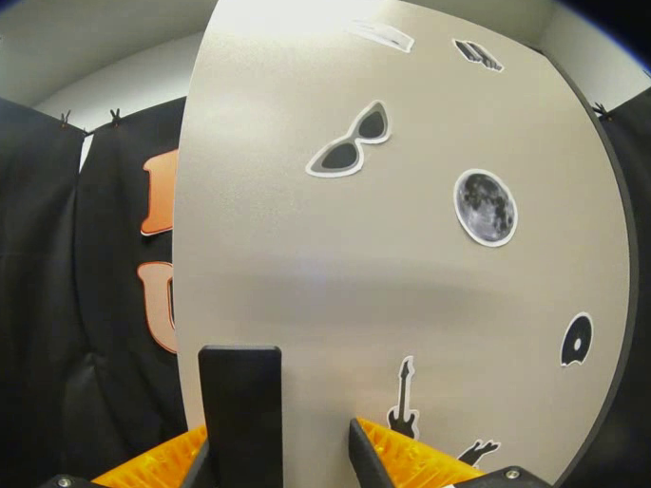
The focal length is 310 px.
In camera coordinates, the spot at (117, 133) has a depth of 86.8 cm.
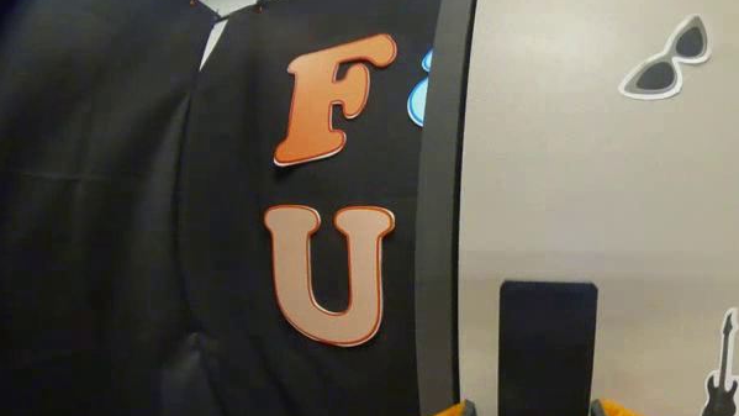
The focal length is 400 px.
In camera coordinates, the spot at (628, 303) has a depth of 11.7 cm.
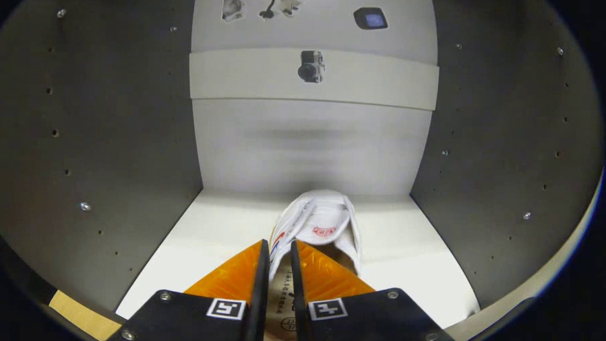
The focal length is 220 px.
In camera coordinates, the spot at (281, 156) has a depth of 30.3 cm.
